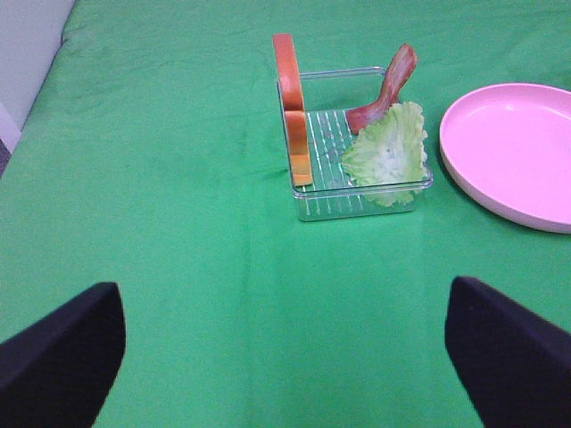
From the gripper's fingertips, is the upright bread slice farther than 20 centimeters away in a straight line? yep
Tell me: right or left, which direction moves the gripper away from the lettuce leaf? left
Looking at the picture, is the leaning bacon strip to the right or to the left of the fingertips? right
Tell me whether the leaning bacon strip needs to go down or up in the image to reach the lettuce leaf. down
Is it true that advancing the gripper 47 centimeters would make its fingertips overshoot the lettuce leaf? yep
